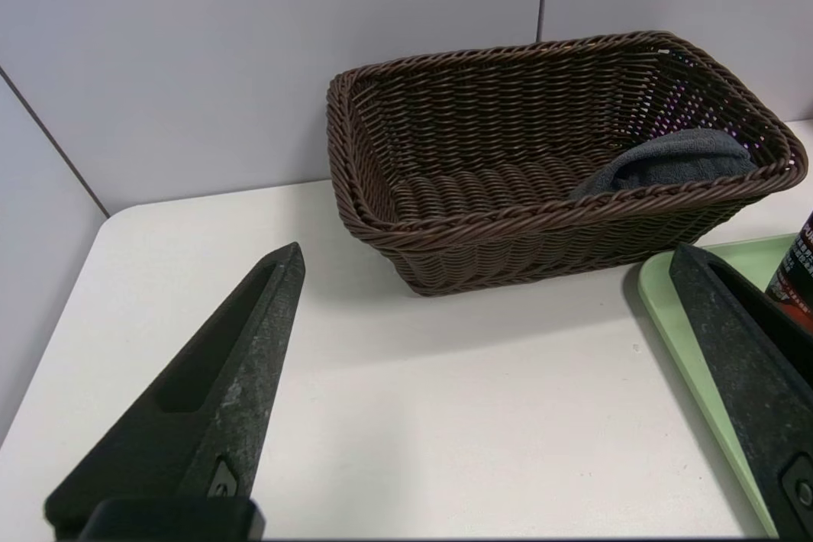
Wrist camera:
> Give the 3D distance separating the brown basket at column 494, row 229 and the cloth at column 669, row 159. A rough figure will do.
145 mm
> need width of the brown basket at column 494, row 229
A rough figure will do.
191 mm
> how long is the brown basket at column 494, row 229 actually, not in the image
A rough figure will do.
298 mm
> Of the cloth at column 669, row 159 and the brown basket at column 494, row 229, which sits deeper in the scene?
the cloth
